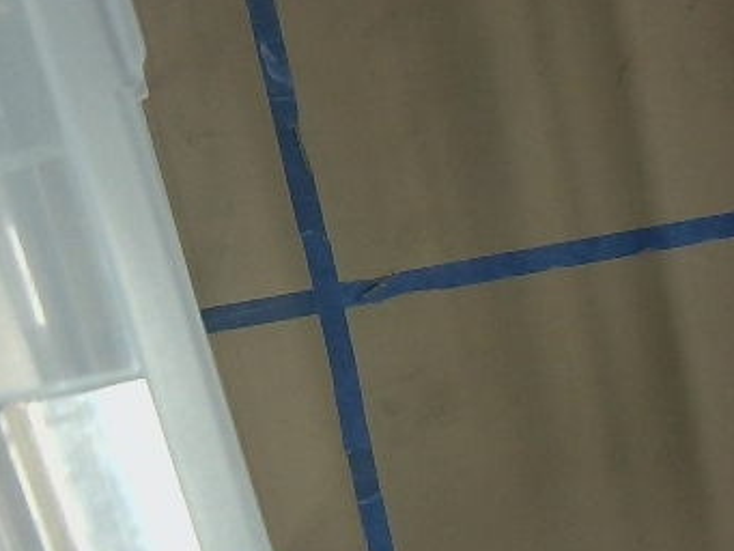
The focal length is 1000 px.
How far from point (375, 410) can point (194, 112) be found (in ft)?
0.431

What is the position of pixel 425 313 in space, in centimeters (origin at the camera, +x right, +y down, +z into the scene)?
(2.2, 1.4, 38.3)

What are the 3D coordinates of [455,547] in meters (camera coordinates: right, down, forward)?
(0.036, 0.110, 0.408)

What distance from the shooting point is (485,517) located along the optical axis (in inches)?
15.92

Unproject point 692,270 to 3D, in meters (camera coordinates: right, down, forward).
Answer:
(0.124, -0.002, 0.373)

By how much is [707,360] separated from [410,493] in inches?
5.07

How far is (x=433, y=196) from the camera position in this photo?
37.2 cm

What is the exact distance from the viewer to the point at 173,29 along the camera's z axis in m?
0.361

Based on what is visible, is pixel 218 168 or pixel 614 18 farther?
pixel 218 168

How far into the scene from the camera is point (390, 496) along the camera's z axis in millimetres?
404

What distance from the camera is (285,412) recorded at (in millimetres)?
397

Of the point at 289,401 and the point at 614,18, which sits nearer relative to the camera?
the point at 614,18

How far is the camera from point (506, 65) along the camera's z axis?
358 mm

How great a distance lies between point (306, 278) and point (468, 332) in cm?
6.5

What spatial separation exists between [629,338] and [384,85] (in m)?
0.135

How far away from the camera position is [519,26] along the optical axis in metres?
0.354

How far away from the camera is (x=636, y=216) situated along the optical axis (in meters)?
0.369

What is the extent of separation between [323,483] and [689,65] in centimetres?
21.4

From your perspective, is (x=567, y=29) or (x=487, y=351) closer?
(x=567, y=29)

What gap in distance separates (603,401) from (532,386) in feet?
0.095

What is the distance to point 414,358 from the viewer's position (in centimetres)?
38.8
